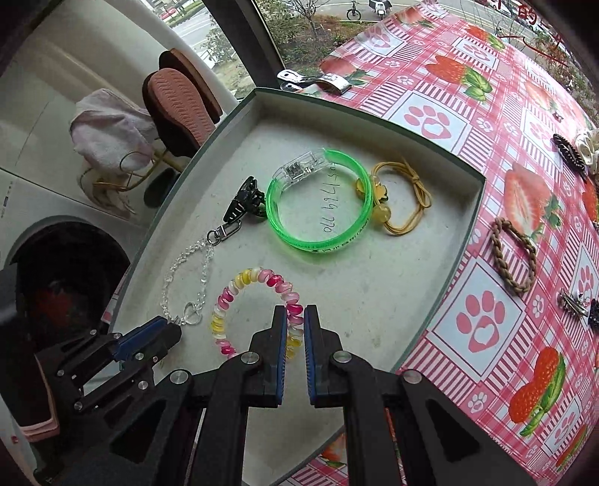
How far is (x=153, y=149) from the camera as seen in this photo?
15.81 inches

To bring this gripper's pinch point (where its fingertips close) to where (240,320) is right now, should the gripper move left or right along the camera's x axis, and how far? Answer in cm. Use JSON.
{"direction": "left", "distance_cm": 4.1}

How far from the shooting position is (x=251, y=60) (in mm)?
465

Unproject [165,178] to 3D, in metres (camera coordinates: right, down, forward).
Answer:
(-0.410, -0.246, 0.627)

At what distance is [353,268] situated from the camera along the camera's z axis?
153mm

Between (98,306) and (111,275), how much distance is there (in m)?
0.124

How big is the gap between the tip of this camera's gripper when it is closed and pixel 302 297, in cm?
3.1

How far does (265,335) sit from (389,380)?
54 millimetres

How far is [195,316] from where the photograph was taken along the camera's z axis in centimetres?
17.8

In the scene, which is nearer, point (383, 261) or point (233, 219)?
point (383, 261)

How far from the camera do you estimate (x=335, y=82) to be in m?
0.189

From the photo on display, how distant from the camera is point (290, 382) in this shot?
0.490 ft

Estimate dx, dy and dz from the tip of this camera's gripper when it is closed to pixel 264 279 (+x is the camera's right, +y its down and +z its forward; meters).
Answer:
(-0.018, -0.022, 0.006)

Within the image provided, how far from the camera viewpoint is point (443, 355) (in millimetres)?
127

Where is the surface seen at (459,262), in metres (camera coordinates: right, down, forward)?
(0.094, 0.004, 0.106)

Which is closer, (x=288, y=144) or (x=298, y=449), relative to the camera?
(x=298, y=449)

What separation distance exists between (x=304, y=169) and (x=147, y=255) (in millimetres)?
158

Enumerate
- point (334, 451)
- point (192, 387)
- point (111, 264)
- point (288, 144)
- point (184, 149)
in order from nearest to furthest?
point (192, 387)
point (334, 451)
point (288, 144)
point (184, 149)
point (111, 264)

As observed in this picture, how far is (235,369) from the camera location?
0.234 feet

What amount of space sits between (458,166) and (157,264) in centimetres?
26.6

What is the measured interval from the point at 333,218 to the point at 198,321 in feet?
0.448

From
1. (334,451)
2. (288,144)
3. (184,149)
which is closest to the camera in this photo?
(334,451)

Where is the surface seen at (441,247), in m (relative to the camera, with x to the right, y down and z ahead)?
(0.105, -0.005, 0.139)

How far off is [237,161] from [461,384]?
27.0cm

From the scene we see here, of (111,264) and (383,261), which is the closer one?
(383,261)

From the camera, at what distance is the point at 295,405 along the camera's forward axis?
0.475 feet

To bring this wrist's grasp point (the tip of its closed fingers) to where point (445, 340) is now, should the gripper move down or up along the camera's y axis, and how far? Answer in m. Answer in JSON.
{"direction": "down", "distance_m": 0.023}
